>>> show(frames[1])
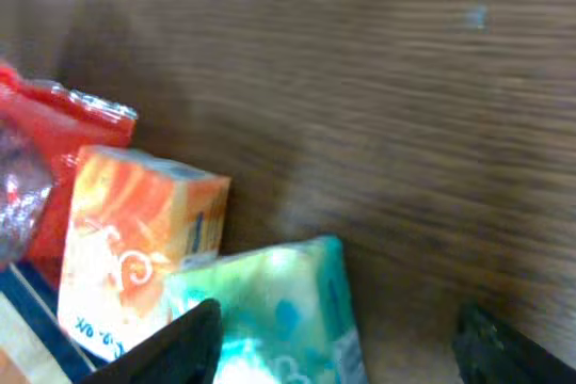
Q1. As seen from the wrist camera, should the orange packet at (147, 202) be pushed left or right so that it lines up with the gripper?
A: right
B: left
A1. A

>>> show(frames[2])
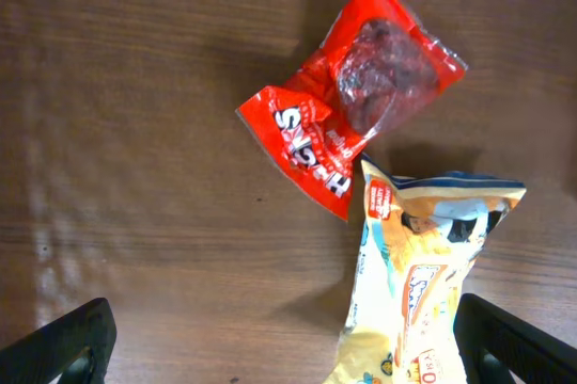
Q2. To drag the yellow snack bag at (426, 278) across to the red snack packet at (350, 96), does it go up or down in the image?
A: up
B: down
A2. A

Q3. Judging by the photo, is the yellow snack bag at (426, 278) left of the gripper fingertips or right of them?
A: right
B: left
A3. A

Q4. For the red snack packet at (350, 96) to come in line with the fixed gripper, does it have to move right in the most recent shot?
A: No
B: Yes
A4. A

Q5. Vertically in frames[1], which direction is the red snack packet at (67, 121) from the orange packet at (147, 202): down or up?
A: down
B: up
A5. B

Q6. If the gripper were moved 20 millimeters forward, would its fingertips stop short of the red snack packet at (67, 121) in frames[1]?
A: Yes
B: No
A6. A

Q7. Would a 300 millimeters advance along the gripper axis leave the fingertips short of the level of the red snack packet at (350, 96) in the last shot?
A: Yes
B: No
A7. B

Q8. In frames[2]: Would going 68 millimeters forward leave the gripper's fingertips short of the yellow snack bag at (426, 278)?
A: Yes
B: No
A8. A

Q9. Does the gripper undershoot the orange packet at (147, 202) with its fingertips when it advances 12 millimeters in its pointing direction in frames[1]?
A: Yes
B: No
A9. A

